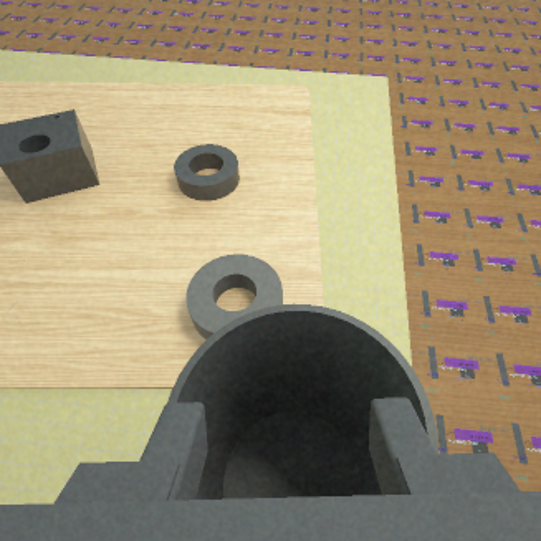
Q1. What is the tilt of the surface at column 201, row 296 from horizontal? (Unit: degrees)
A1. 0

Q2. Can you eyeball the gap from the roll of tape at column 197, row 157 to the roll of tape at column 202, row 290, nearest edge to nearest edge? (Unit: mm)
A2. 82

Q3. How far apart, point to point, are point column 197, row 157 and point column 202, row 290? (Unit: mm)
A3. 154

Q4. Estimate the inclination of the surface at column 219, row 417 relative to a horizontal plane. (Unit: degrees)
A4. 88

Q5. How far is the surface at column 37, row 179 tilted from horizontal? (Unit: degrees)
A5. 90

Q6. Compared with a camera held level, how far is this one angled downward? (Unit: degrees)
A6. 55

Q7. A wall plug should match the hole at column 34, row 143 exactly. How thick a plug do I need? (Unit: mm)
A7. 26

